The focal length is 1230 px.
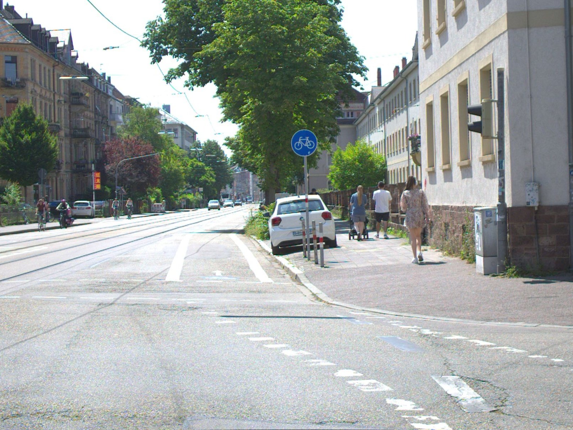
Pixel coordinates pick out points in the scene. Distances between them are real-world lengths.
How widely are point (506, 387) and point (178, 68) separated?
5273 centimetres

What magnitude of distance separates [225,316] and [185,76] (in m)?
46.2

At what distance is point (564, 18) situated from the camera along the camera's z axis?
1900 centimetres

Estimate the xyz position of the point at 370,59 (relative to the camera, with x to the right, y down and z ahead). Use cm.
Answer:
(401, -740, 5883)

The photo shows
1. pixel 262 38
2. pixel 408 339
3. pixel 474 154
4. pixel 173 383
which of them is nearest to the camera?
pixel 173 383

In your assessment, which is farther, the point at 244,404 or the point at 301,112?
the point at 301,112

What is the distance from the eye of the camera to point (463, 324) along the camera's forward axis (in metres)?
15.0

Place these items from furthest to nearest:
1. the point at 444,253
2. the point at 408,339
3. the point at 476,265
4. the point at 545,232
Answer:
the point at 444,253 > the point at 476,265 > the point at 545,232 > the point at 408,339

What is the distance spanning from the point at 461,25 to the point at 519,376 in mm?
16140

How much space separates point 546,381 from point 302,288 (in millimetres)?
11266

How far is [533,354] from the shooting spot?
11622mm

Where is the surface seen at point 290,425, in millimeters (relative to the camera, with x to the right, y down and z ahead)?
(24, 1389, 8174)

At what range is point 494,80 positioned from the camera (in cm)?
2190

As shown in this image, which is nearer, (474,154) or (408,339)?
(408,339)

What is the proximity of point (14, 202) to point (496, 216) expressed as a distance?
58073 millimetres

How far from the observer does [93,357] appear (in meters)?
11.4

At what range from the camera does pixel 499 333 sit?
13854mm

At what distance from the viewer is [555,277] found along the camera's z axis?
18.7 metres

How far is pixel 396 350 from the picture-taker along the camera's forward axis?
38.6 feet

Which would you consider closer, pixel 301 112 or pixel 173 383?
pixel 173 383

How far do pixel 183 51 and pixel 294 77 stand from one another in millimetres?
11590

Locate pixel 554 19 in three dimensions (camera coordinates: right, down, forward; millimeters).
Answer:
(4172, -3011, 19052)

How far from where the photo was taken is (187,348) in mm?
12052
